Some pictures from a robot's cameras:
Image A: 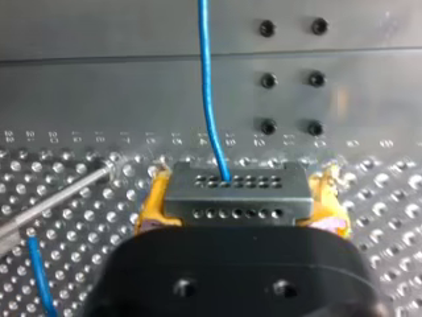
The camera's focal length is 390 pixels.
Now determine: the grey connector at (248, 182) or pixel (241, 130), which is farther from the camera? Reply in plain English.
Checking the grey connector at (248, 182) against pixel (241, 130), the farther from the camera turns out to be pixel (241, 130).
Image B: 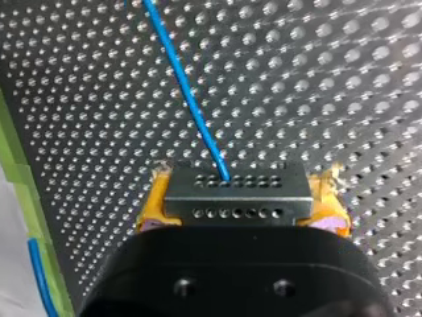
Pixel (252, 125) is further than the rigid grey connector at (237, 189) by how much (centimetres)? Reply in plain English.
Relative to the camera, pixel (252, 125) is deeper than the rigid grey connector at (237, 189) by 22.4 cm.
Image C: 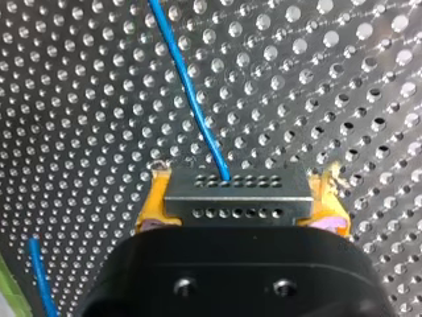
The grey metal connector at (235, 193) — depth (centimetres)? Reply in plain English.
The camera is separated from the grey metal connector at (235, 193) by 11.7 cm.
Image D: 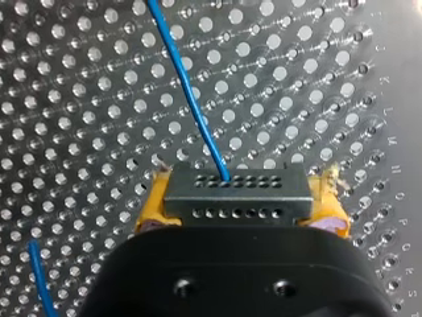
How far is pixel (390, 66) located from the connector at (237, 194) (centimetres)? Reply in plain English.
The 3D distance between pixel (390, 66) and the connector at (237, 194) comes to 17.6 cm.
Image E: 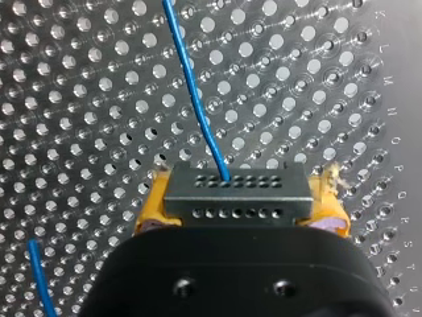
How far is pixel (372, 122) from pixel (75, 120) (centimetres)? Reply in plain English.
Going straight from pixel (372, 122) to pixel (75, 120) covers 20.6 cm.
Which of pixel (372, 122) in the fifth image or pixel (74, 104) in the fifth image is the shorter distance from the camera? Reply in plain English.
Measured from the camera, the closer of pixel (372, 122) in the fifth image and pixel (74, 104) in the fifth image is pixel (372, 122) in the fifth image.
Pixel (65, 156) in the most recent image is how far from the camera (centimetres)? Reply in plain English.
The camera is separated from pixel (65, 156) in the most recent image by 30.6 cm.
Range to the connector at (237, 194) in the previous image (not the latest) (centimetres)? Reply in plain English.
In camera coordinates, the connector at (237, 194) in the previous image (not the latest) has a depth of 11.5 cm.
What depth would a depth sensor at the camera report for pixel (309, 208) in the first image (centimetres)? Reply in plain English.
By my estimate, pixel (309, 208) in the first image is 11.4 cm from the camera.
